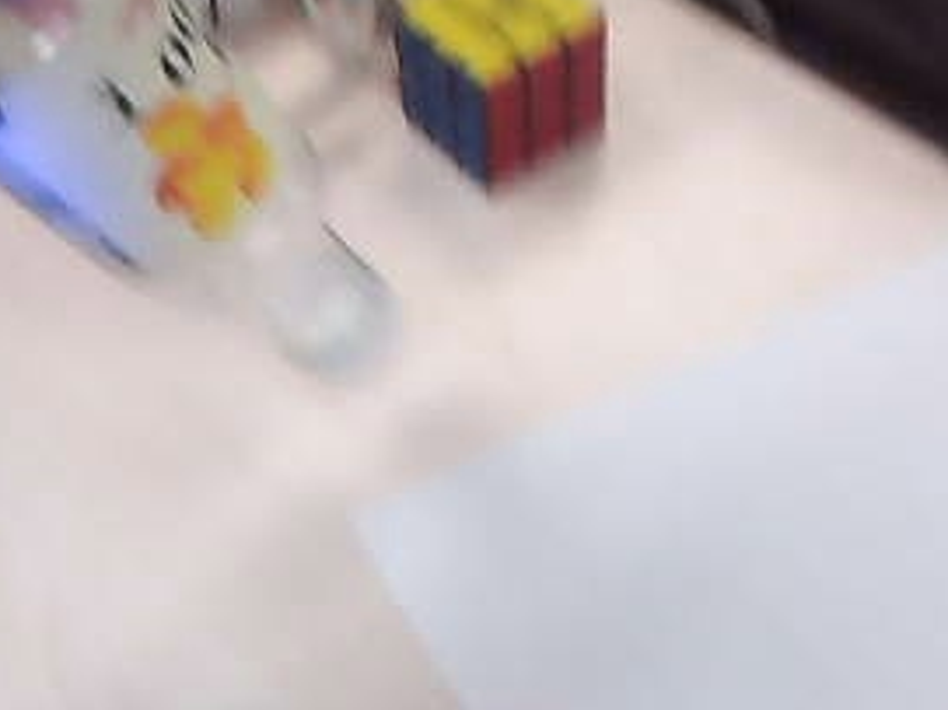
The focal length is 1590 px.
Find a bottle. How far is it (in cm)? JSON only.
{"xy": [131, 134], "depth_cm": 37.9}
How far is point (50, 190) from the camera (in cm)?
38.9
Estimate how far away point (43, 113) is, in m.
0.36
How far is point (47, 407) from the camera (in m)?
0.57
